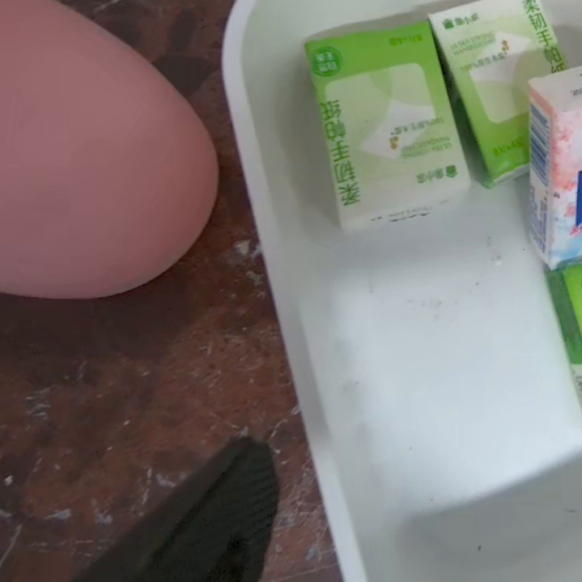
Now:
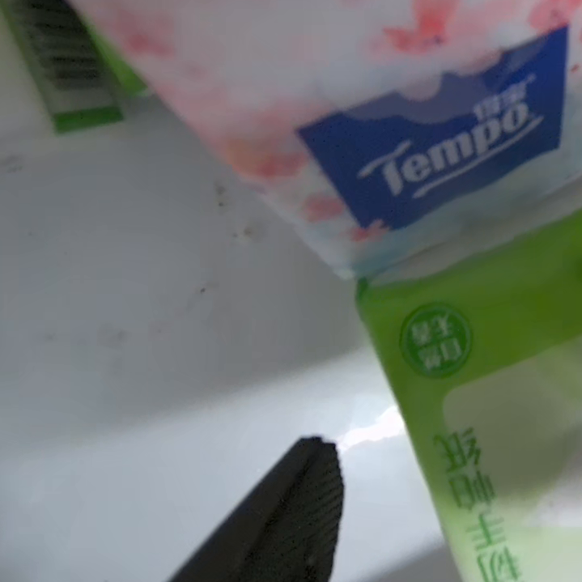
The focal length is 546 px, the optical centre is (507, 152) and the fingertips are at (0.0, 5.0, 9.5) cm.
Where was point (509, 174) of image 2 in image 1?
out of view
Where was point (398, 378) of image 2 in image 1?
[579, 302]
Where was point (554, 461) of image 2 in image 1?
out of view
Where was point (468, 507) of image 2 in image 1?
out of view
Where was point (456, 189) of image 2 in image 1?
out of view
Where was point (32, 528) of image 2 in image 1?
[385, 404]
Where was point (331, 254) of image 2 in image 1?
[560, 241]
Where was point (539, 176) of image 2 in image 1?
out of view
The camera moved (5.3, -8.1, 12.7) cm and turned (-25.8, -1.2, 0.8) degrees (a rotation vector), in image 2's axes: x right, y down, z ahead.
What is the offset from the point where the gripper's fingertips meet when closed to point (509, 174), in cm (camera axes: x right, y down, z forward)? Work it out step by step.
Same point in image 1: out of view, so can't triangulate
Depth ≈ 8.4 cm
Right of the camera = (x - centre x) · depth / focal length = (509 - 507) · 8.4 / 546 = 0.0 cm
Down from the camera = (y - centre y) · depth / focal length = (174 - 152) · 8.4 / 546 = 0.3 cm
Offset = (right, down, depth) - fingertips = (0.0, 0.3, 8.4) - (0.0, 5.0, 9.5) = (0.0, -4.7, -1.1) cm
Between the fingers? no
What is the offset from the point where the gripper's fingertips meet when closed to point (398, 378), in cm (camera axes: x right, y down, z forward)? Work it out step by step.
Same point in image 1: (579, 302)
Lens distortion: small
Corrected for the turn = (579, 302) rotated by (25.8, 1.2, -0.8) degrees = (590, 50)
Parallax in y = 50 - 378 = -328 px
Pixels from centre = 50 - 152 = -102 px
Depth = (focal length · move down - pixels from centre · move ahead) / parallax = (546 · (-8.1) - (-102) · 12.7) / (-328) = (-4422.6 - (-1295.4)) / (-328) = -3127.2 / (-328) = 9.5 cm
Right of the camera ≈ -1.9 cm
Down from the camera ≈ 3.7 cm
Offset = (right, down, depth) - fingertips = (-1.9, 3.7, 9.5) - (0.0, 5.0, 9.5) = (-1.9, -1.3, 0.0) cm
Between the fingers? maybe
